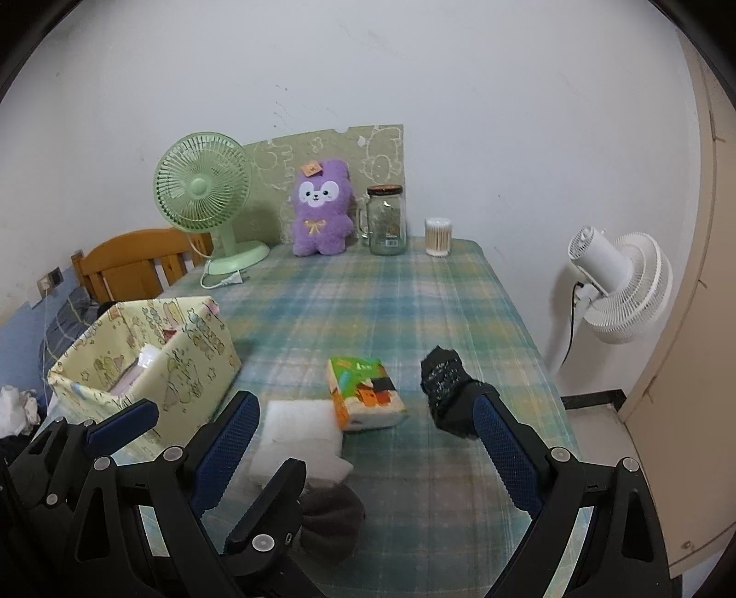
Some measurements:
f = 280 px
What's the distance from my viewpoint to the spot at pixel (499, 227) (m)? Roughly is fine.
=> 0.63 m
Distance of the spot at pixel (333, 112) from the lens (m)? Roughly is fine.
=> 0.53 m
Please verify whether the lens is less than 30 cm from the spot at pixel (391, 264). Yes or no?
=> no
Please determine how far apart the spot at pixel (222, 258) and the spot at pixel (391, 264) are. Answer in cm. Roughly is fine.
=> 40 cm
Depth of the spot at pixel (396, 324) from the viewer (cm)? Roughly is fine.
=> 37 cm
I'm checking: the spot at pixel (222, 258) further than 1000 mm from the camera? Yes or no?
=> no
